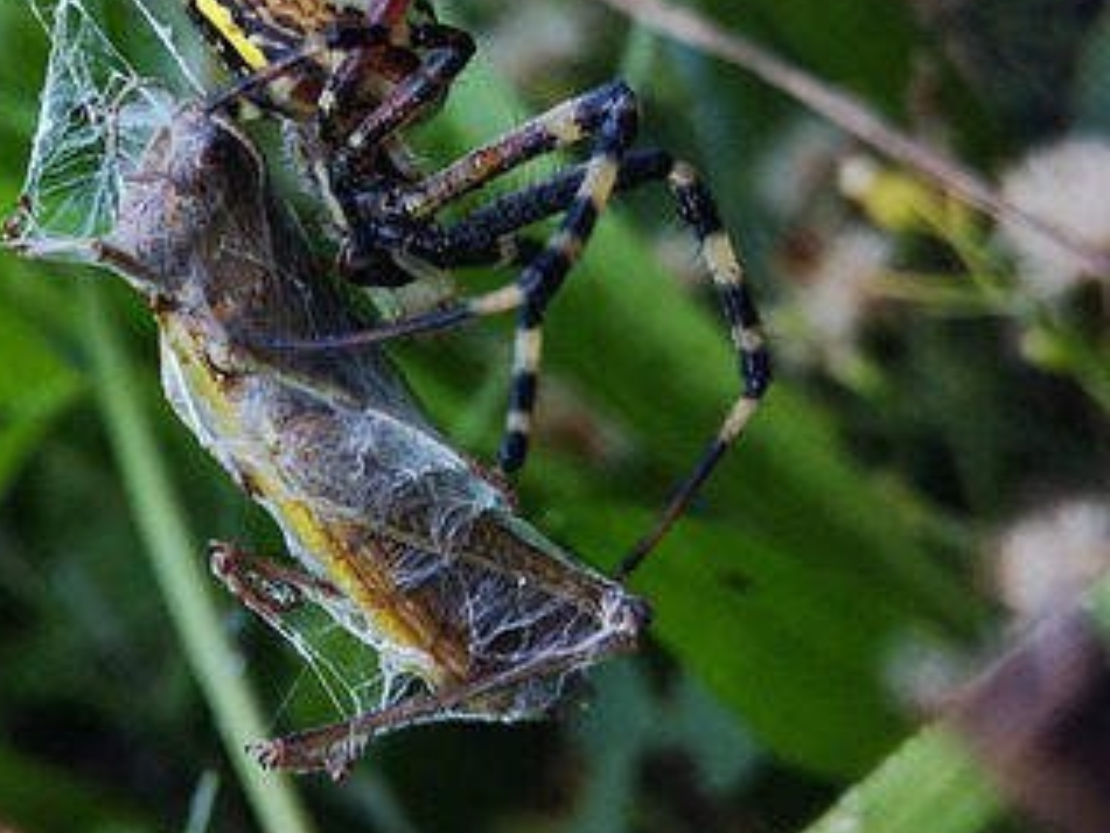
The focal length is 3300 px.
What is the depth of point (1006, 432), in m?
0.162
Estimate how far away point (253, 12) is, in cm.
13.0
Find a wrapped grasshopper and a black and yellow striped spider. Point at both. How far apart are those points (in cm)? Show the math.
Wrapped grasshopper: pixel (344, 460), depth ≈ 10.4 cm
Black and yellow striped spider: pixel (390, 64), depth ≈ 13.1 cm
Difference across the image ≈ 1.4 cm
Depth difference = 13.1 - 10.4 = 2.7 cm
Total distance = sqrt(difference across the image^2 + depth difference^2) = sqrt(1.4^2 + 2.7^2) = 3.0 cm
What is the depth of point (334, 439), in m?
0.104
